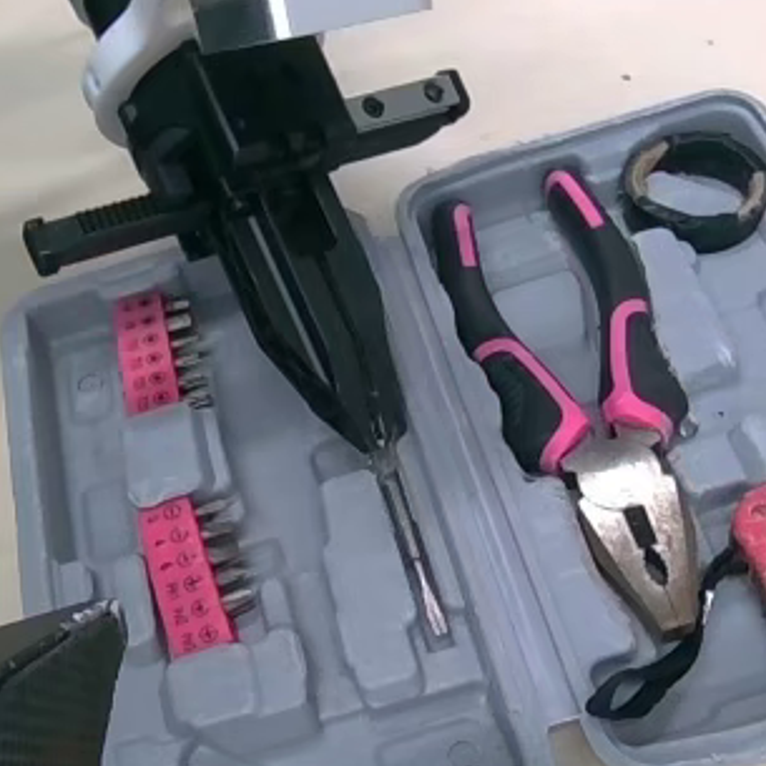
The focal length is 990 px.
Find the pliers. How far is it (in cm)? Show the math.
Pixel: (624, 488)
Edge pixels: (504, 439), (677, 380)
Size in the image = √((677 - 504)² + (439 - 380)²) = 183 px
True size ≈ 5.0 cm
Depth = focal length × true size / size in the image = 990 × 5.0 / 183 = 27.0 cm
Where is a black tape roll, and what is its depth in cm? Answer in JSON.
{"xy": [701, 154], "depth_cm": 31.2}
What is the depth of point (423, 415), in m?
0.273
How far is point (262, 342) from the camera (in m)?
0.265
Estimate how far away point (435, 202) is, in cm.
31.3
